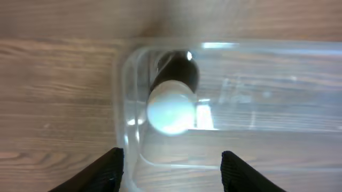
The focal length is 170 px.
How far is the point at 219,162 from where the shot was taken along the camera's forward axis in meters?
0.264

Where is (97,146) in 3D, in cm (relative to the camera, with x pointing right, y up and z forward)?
(-10.8, -7.3, 25.2)

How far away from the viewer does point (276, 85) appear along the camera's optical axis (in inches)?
8.55

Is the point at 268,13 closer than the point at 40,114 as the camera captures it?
Yes

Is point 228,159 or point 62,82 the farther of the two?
point 62,82

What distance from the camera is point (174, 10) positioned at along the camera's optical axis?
0.609ft

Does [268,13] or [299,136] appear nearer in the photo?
[268,13]

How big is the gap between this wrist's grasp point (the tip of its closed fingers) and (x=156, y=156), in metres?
0.174

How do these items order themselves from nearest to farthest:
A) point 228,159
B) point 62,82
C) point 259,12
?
point 228,159 < point 259,12 < point 62,82

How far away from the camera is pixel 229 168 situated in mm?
83

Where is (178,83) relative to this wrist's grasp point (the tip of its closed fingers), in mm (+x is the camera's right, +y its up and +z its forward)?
(5, 41, 10)

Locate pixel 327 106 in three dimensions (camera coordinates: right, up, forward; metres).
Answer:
(0.207, -0.013, 0.228)

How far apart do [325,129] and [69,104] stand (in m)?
0.353

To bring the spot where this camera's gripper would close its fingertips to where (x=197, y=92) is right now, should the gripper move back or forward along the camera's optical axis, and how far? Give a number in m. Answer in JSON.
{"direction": "forward", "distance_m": 0.125}

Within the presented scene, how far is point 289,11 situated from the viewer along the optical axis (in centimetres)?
18.6

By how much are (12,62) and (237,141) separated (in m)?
0.308

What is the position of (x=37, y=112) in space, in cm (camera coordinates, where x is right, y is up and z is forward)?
(-18.1, -2.1, 23.1)

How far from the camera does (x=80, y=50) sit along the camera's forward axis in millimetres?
201

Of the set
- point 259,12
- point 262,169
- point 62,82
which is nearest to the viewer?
point 259,12

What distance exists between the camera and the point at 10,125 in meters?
0.238

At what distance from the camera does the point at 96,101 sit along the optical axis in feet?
0.739

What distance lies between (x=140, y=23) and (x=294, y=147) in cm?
27.3

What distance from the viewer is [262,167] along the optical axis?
26.8 centimetres

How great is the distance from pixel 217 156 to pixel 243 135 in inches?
1.99

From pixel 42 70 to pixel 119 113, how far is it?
4.14 inches

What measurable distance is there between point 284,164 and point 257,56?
18.0cm

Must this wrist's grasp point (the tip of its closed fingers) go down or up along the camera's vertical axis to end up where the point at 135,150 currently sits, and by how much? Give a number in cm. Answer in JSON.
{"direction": "down", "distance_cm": 4.5}
